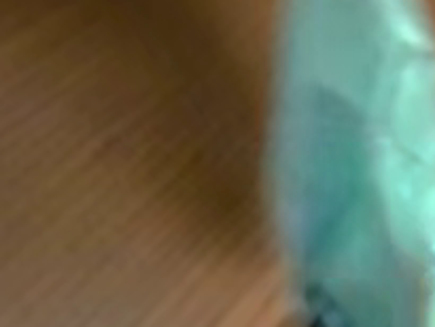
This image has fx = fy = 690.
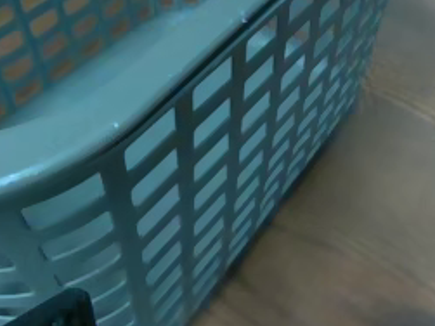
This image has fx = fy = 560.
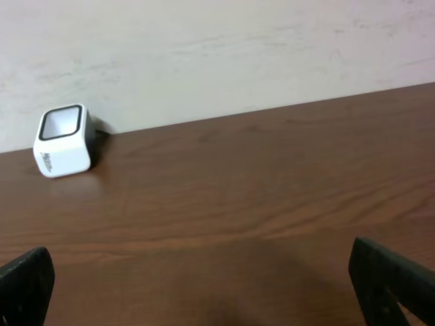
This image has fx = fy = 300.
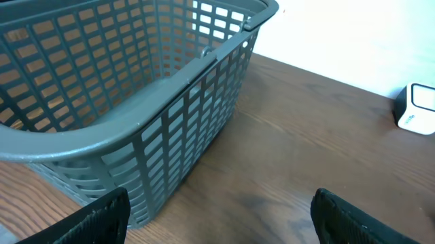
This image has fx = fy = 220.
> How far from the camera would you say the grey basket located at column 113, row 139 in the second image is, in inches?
Approximately 5.9 inches.
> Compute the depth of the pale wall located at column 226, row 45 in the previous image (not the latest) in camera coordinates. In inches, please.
Roughly 21.1 inches from the viewpoint.
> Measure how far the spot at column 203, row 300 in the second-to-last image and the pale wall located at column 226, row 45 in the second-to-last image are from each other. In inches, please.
Close to 17.1 inches.
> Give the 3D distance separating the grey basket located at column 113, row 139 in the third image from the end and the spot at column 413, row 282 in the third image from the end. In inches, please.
Estimated: 13.3 inches.
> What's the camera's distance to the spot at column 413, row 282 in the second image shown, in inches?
It's about 16.6 inches away.
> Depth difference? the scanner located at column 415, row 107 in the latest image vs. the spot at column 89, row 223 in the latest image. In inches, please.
The gap is 19.0 inches.
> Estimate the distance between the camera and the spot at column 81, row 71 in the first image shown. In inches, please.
7.6 inches, roughly.
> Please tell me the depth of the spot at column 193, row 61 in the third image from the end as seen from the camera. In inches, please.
Around 6.7 inches.
